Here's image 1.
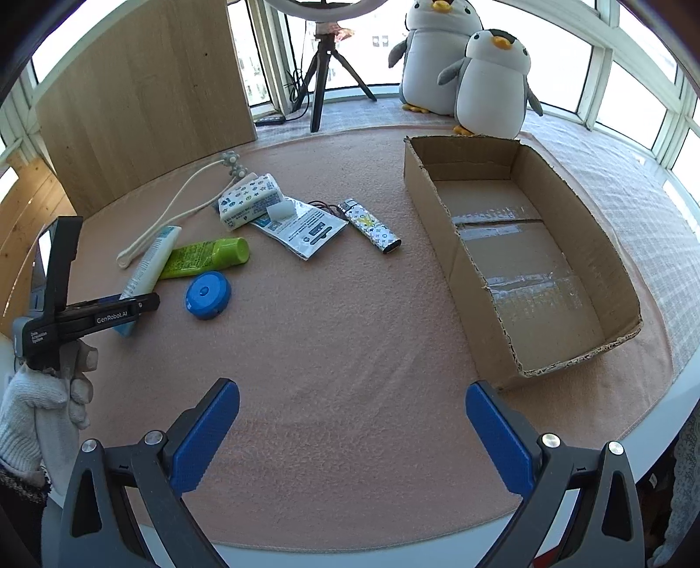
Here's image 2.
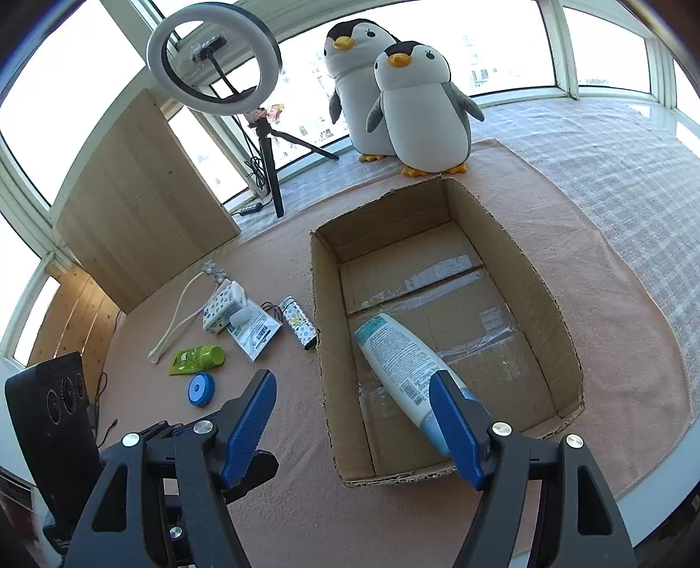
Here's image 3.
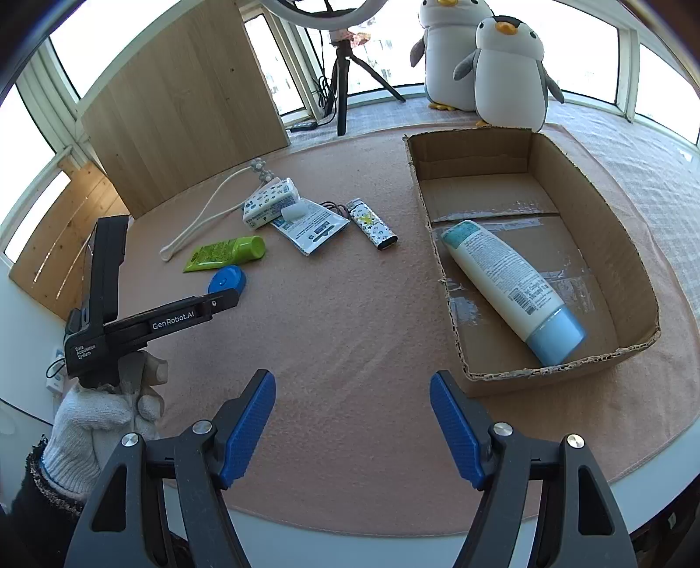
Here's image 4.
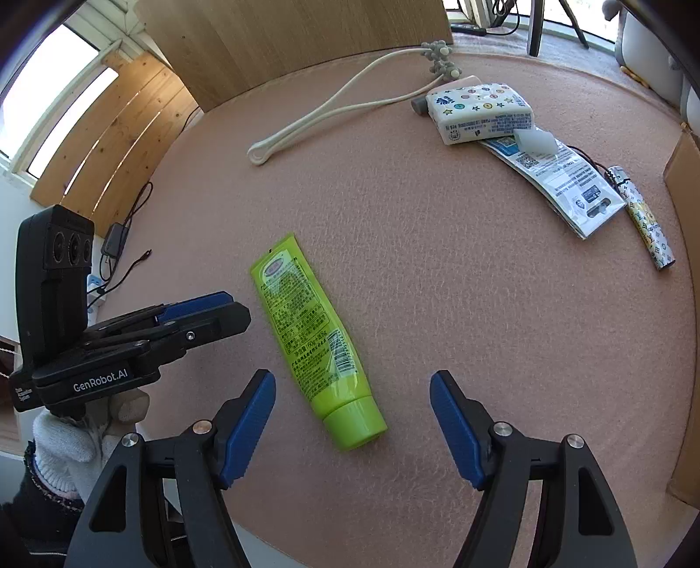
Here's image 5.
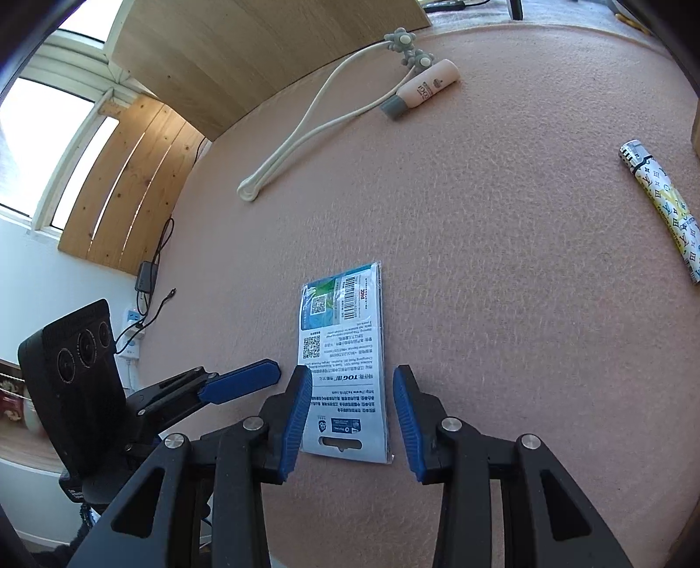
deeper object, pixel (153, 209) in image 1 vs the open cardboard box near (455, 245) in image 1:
Pixel (153, 209) in image 1.
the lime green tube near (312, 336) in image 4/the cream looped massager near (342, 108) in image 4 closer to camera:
The lime green tube.
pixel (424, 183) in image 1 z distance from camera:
0.22 m.
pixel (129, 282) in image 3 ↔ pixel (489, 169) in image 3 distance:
0.64 m.
